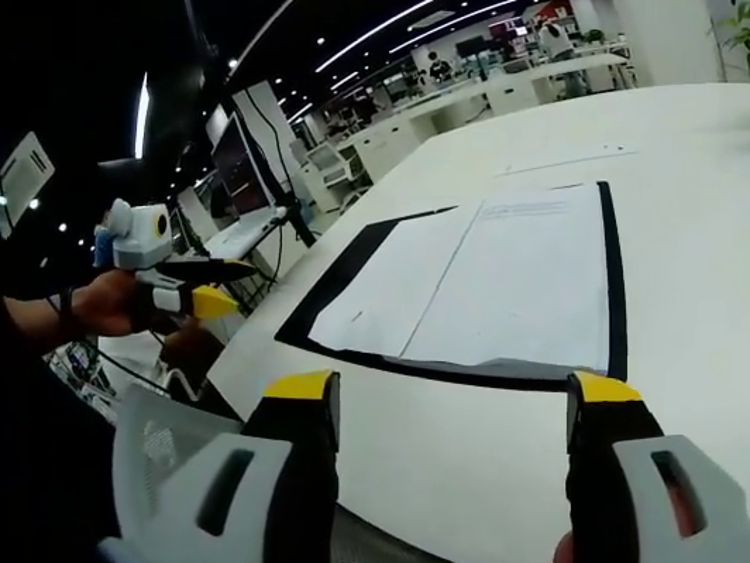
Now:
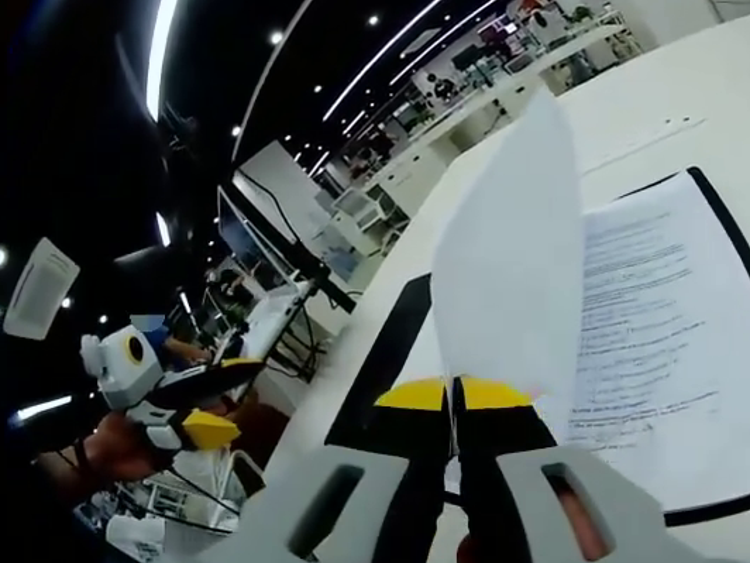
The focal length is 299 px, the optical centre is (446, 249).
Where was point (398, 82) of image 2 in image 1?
[397, 52]
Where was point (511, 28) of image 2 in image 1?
[521, 31]
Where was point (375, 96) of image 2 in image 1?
[372, 60]
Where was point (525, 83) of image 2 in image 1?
[515, 86]
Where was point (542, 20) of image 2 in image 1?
[554, 31]
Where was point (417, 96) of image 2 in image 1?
[412, 70]
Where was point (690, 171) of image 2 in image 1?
[599, 183]
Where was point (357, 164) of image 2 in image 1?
[336, 122]
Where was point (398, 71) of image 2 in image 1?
[401, 42]
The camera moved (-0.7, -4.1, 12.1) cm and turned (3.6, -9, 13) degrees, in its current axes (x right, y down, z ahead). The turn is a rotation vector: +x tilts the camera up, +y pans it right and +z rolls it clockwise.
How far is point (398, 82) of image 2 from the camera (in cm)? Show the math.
Match in image 1: (397, 52)
Lens distortion: too large to triangulate
Estimated depth ≈ 529.7 cm
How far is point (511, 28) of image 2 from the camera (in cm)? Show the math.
Match in image 1: (521, 31)
Lens distortion: too large to triangulate
Estimated depth ≈ 386.7 cm
